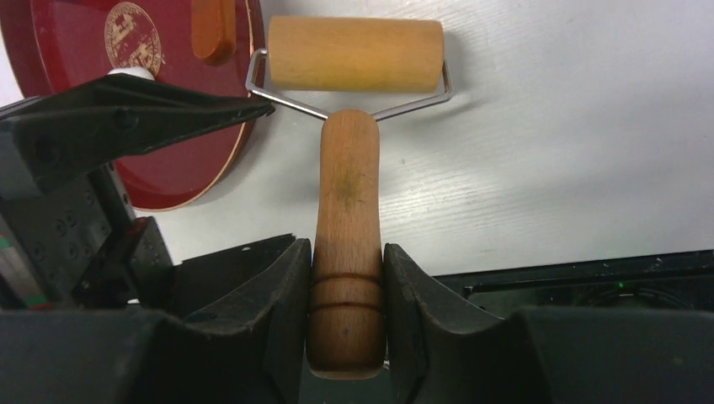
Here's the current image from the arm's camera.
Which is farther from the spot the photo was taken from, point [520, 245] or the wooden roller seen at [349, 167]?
point [520, 245]
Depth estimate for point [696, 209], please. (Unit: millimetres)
207 mm
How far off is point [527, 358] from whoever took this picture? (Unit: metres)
0.037 m
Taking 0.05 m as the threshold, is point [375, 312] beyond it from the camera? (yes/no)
yes
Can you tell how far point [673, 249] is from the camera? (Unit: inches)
8.6 in
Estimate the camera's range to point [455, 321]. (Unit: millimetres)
68 mm
